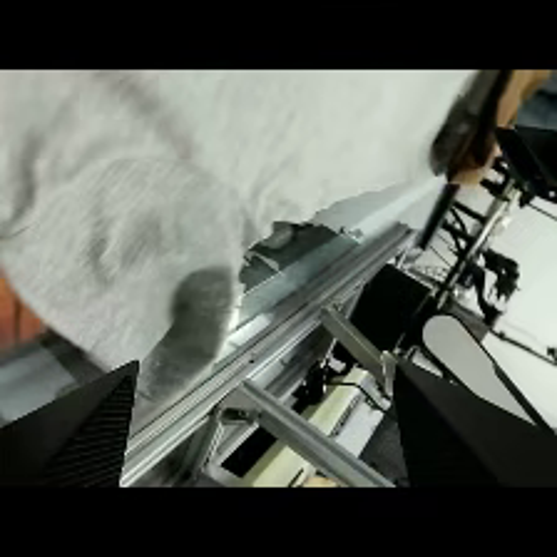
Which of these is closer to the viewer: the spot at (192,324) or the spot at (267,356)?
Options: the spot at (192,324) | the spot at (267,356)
the spot at (192,324)
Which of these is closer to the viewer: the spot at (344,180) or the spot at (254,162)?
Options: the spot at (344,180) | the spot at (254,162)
the spot at (254,162)
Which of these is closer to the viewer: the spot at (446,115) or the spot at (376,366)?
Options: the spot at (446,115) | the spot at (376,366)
the spot at (376,366)
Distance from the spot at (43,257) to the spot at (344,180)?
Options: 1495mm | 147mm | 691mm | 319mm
319mm
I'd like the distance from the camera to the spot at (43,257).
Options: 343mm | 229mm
229mm
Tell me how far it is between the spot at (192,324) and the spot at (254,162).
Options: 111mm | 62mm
111mm
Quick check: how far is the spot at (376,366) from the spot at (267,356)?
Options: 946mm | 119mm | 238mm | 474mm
119mm
